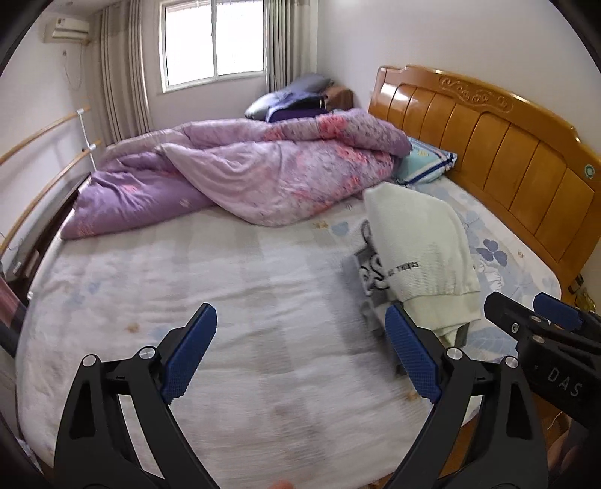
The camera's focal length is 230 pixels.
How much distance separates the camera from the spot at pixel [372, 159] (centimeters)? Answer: 83.8 centimeters
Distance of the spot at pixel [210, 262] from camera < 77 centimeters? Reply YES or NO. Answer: YES
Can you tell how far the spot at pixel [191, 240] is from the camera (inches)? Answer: 26.5 inches
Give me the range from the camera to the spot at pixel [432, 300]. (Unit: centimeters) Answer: 33.9 centimeters
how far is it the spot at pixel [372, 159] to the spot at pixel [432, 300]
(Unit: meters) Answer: 0.656 meters
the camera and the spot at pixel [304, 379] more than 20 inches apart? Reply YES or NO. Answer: NO
